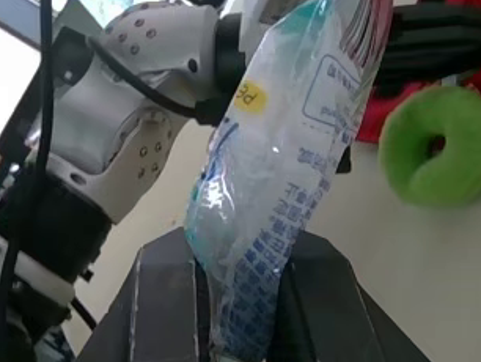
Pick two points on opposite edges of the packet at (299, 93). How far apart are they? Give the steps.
Physical span ≈ 1.6 cm
Endpoints: (246, 71), (362, 119)
Span in pixels = √((362 - 246)² + (119 - 71)²) = 126 px
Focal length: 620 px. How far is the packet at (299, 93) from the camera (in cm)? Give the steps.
Depth = focal length · physical span / span in pixels = 620 · 1.6 / 126 = 7.9 cm
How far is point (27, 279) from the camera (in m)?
0.320
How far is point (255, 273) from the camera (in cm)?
7.4
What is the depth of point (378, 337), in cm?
6.6
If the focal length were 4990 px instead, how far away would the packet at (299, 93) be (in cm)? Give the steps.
Depth = focal length · physical span / span in pixels = 4990 · 1.6 / 126 = 63.4 cm
